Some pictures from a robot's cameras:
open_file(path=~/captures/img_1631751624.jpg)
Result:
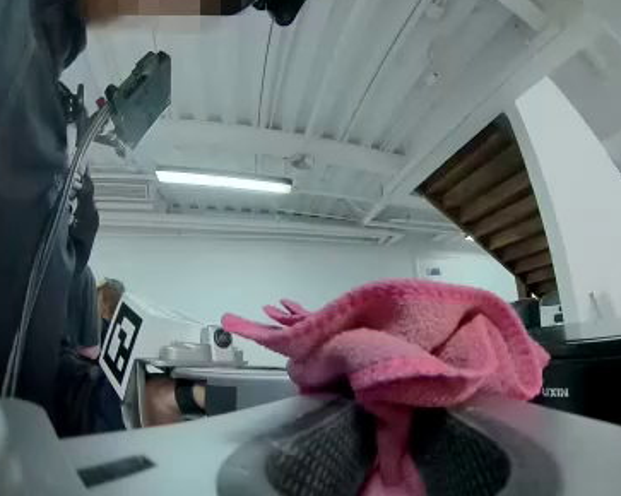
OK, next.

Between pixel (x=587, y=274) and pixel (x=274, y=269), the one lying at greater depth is pixel (x=274, y=269).
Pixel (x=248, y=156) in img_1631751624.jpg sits 2.54 meters from the camera.
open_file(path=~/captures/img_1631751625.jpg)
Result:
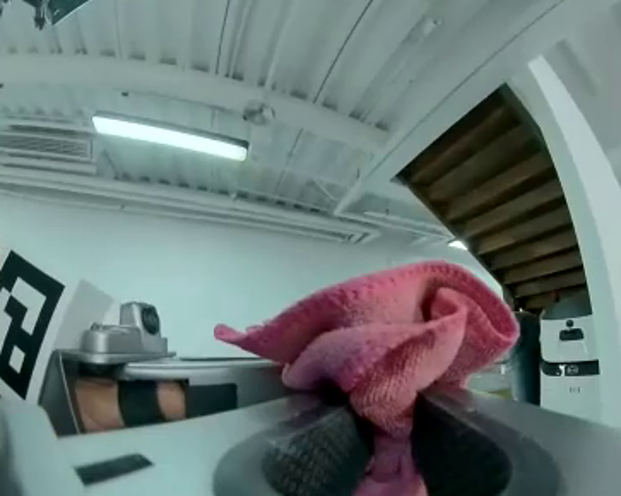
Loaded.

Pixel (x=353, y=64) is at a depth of 1.52 meters.
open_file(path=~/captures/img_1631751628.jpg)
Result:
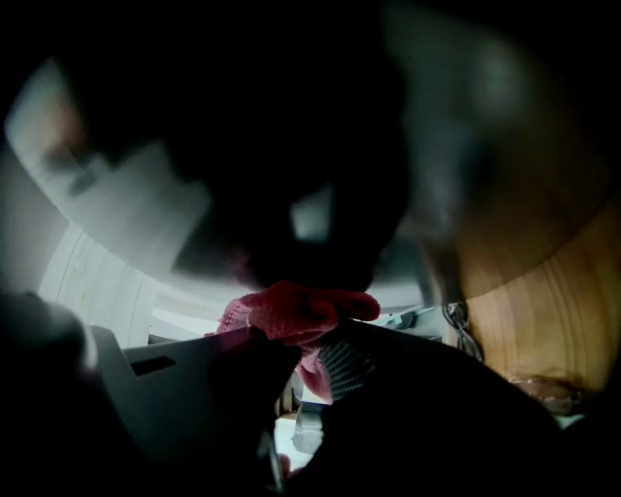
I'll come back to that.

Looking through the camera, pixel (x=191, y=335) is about 0.81 meters away.
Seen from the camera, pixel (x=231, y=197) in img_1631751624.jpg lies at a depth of 3.33 meters.
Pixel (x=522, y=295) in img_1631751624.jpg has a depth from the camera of 2.73 meters.
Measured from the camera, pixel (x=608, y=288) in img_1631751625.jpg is 0.54 meters away.
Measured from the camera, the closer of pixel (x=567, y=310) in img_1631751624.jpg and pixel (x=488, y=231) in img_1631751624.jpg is pixel (x=567, y=310) in img_1631751624.jpg.
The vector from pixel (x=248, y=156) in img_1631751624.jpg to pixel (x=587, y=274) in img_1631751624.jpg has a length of 2.91 meters.
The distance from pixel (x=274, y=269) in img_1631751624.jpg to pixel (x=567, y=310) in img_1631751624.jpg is 3.14 meters.
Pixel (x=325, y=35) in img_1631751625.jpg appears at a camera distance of 1.35 meters.
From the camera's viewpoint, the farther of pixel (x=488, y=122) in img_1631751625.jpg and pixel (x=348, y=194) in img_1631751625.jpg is pixel (x=348, y=194) in img_1631751625.jpg.
